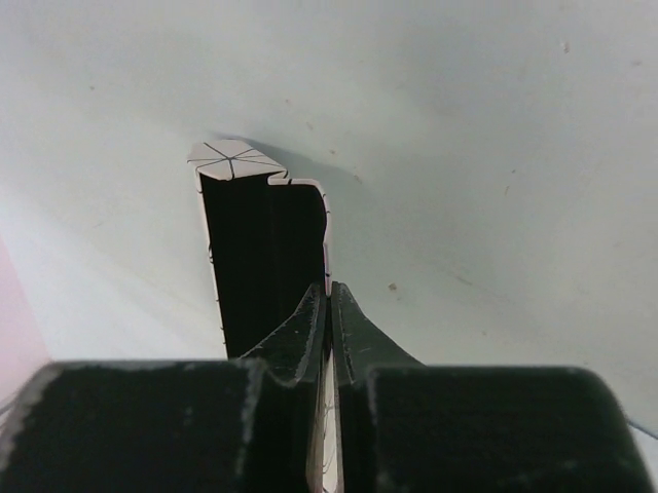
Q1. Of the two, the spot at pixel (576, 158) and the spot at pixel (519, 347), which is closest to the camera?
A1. The spot at pixel (576, 158), it seems.

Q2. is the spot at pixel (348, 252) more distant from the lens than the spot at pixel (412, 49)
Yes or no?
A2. Yes

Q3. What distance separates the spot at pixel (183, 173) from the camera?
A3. I'd say 0.243 meters.

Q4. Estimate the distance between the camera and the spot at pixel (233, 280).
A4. Somewhere near 0.203 meters.

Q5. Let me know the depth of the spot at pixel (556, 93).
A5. Close to 0.125 meters.

